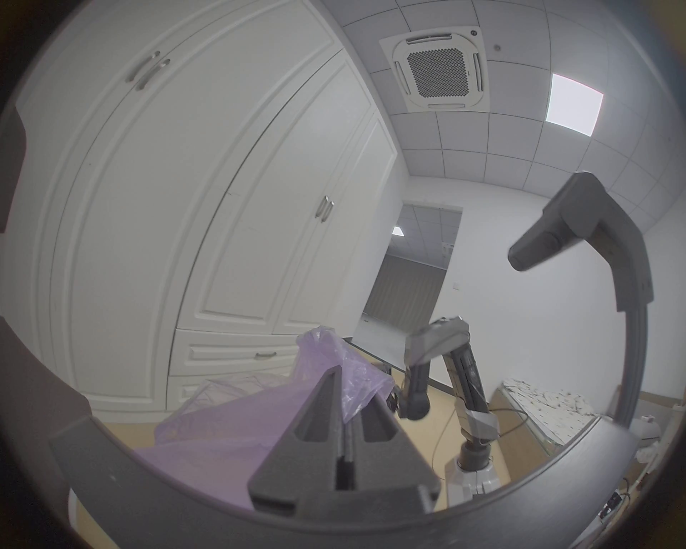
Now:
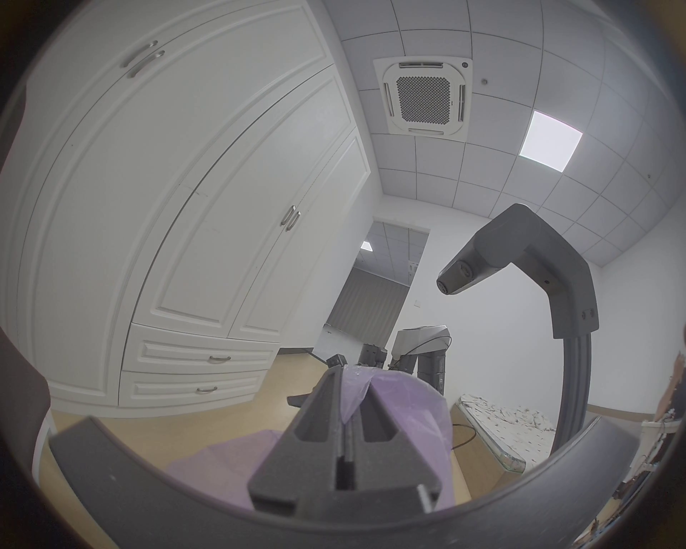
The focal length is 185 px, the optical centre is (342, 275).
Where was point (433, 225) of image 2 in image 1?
[466, 202]
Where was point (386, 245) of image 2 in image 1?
[418, 228]
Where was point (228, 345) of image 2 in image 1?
[273, 341]
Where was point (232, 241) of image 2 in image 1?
[270, 238]
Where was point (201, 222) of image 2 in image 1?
[237, 222]
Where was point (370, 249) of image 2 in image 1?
[401, 234]
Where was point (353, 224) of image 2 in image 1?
[384, 210]
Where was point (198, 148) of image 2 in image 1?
[224, 148]
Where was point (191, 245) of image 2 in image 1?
[230, 246]
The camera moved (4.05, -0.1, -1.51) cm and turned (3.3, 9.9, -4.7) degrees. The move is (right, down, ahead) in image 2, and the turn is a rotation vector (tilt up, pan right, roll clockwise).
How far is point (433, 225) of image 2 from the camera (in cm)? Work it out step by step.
Same point in image 1: (466, 202)
Lens distortion: too large to triangulate
Depth by eye ≈ 251.8 cm
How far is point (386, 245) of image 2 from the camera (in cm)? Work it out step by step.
Same point in image 1: (418, 228)
Lens distortion: small
Corrected for the turn = (418, 228) rotated by (-3.3, -9.9, 4.7) degrees = (385, 246)
Disparity in x = 385 − 386 = -1 px, too small to triangulate
Depth by eye ≈ 451.3 cm
